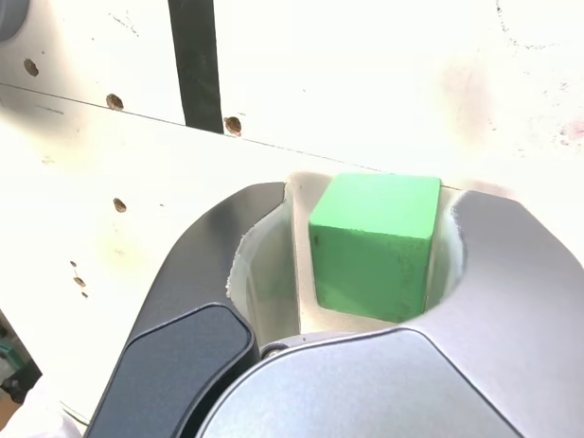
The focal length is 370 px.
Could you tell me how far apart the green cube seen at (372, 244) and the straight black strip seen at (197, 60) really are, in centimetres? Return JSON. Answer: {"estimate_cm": 10.3}
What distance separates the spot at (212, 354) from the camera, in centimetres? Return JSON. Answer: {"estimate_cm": 6.4}
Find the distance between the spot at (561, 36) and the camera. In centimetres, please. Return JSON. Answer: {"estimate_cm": 10.4}
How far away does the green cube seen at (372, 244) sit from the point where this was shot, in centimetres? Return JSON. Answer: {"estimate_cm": 11.3}
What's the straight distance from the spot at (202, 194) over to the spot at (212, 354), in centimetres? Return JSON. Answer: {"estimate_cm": 13.5}
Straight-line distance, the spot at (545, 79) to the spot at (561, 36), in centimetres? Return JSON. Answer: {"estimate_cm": 1.2}
